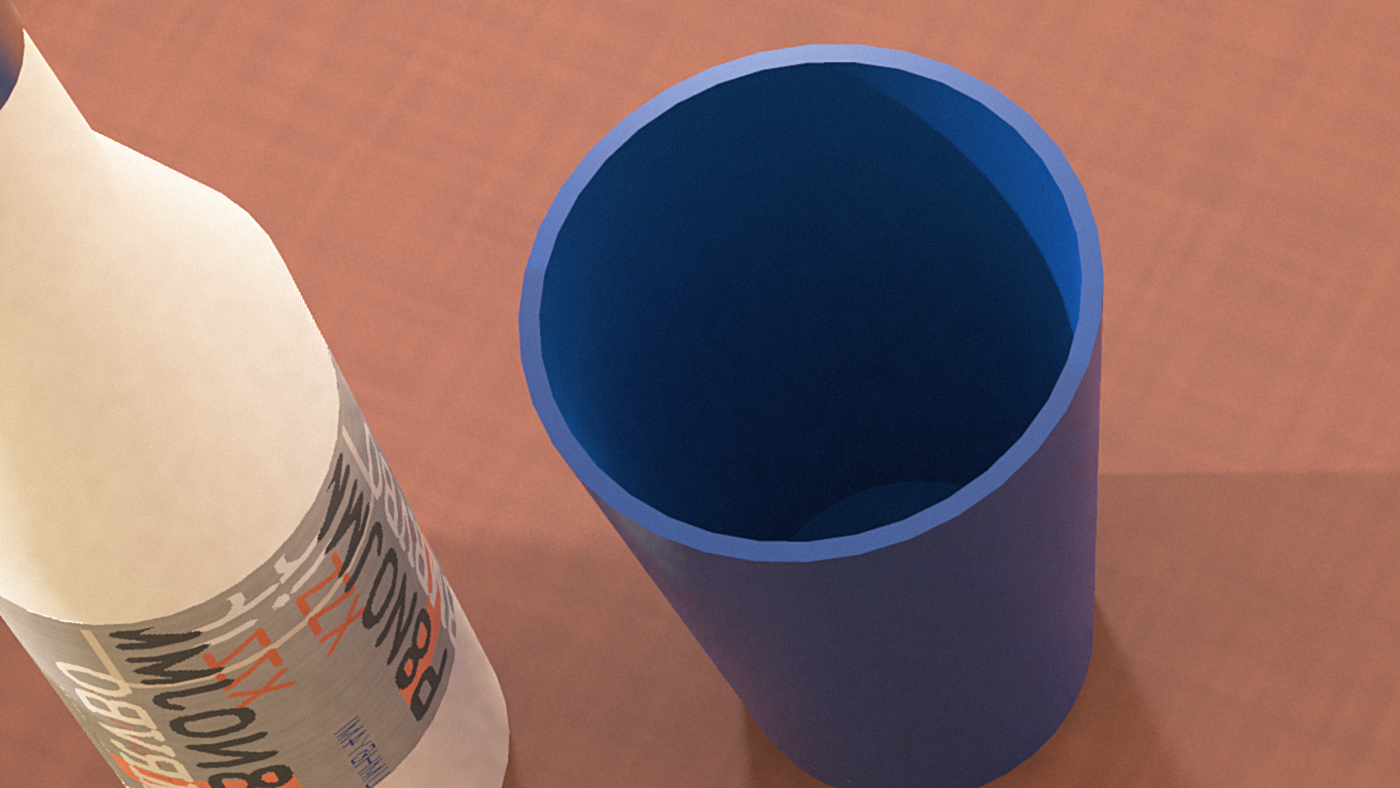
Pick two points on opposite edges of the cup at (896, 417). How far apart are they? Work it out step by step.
Physical size ~ 8.0 cm
Edges: (534, 407), (1099, 423)
Size in the image = sqrt((1099 - 534)**2 + (423 - 407)**2) = 565 px
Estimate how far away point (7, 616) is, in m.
0.646
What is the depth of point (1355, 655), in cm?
72.0
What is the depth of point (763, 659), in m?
0.664
